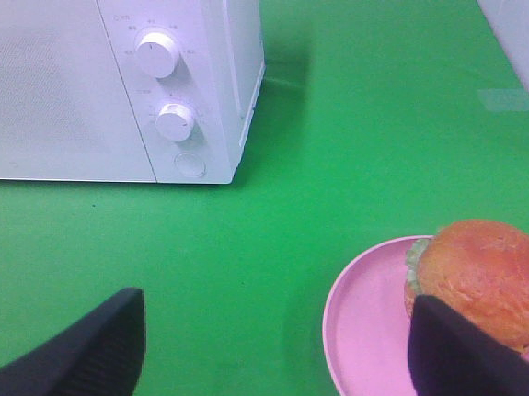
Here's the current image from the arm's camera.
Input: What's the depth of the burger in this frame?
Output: It's roughly 336mm from the lens.
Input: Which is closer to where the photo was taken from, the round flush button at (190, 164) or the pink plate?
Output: That would be the pink plate.
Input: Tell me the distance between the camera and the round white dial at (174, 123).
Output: Estimated at 464mm.
